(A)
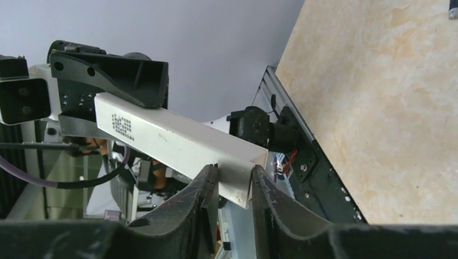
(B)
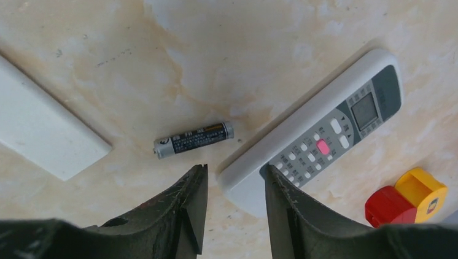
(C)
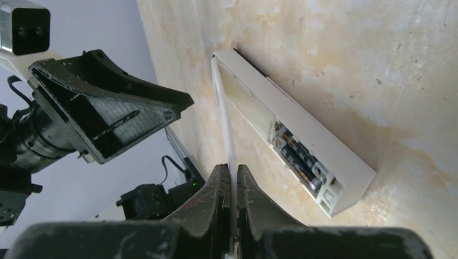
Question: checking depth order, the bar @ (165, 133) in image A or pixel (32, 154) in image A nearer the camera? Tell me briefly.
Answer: The bar @ (165, 133) in image A, I think.

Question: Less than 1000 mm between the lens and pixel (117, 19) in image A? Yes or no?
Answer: yes

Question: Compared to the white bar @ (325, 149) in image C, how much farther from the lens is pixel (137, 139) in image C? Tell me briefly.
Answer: Around 104 mm, I think.

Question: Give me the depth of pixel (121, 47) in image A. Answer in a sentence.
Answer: I'd estimate 721 mm.

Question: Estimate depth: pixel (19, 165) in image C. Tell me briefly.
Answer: Depth: 294 mm.

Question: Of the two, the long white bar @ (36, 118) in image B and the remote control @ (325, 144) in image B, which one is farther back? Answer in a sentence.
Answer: That's the remote control.

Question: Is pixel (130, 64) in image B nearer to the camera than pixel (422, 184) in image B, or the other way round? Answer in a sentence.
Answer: Pixel (130, 64) in image B is in front.

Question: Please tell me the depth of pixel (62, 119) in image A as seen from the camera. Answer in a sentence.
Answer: It's roughly 257 mm from the lens.

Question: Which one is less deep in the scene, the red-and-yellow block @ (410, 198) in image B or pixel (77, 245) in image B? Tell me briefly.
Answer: pixel (77, 245) in image B

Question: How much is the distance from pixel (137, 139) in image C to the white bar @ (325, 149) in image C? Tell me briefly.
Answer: Just about 170 mm.

